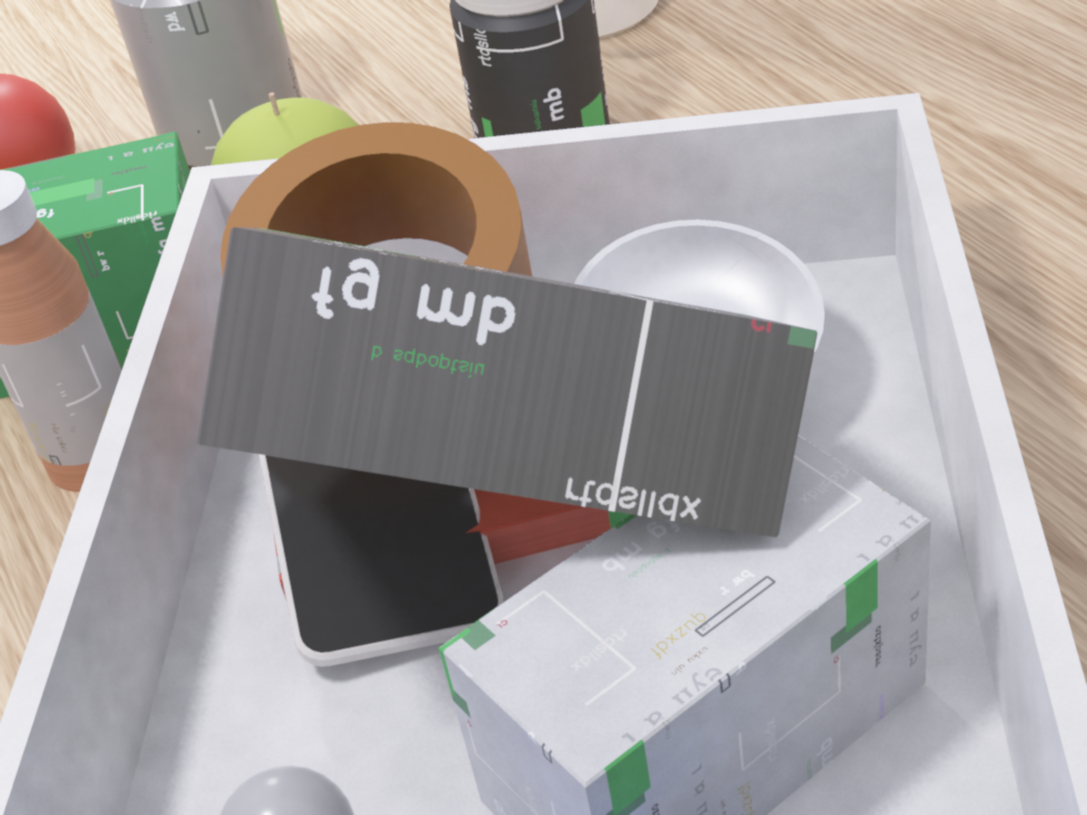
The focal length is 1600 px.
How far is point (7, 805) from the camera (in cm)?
43.7
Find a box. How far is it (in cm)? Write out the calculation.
Location: (504, 382)
Edges: (213, 333), (799, 428)
Apparent size = √((799 - 213)² + (428 - 333)²) = 594 px
True size ≈ 16.6 cm
Depth = focal length × true size / apparent size = 1600 × 16.6 / 594 = 44.7 cm
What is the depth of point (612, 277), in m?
0.623
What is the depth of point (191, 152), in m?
0.800
